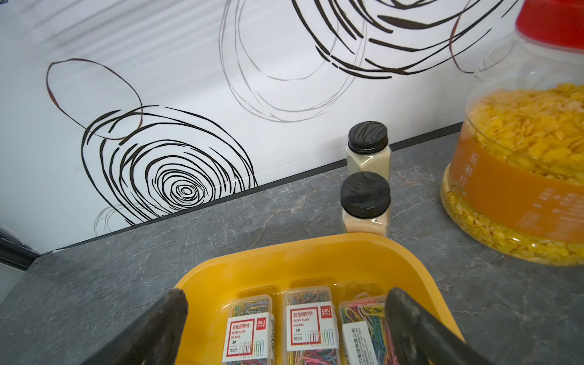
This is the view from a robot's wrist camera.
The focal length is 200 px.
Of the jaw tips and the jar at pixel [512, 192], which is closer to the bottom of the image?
The jaw tips.

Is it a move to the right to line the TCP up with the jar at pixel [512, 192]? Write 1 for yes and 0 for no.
1

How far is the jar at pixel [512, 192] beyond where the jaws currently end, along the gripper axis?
Around 8.3 centimeters.

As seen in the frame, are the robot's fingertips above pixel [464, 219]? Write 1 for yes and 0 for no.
0.

